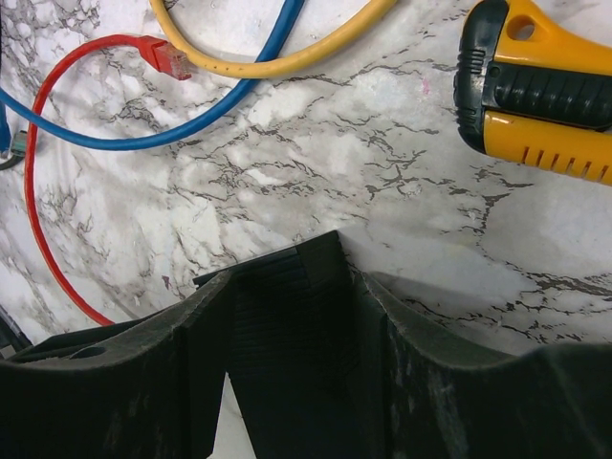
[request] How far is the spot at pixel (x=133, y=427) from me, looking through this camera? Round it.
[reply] About 6cm
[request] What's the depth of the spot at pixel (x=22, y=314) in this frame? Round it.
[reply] About 43cm
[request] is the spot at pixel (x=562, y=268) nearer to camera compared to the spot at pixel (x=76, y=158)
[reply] Yep
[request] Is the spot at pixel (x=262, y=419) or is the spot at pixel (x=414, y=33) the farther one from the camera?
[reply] The spot at pixel (x=262, y=419)
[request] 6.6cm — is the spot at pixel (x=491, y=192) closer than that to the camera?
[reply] Nope
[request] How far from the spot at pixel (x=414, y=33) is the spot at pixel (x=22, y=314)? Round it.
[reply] About 51cm
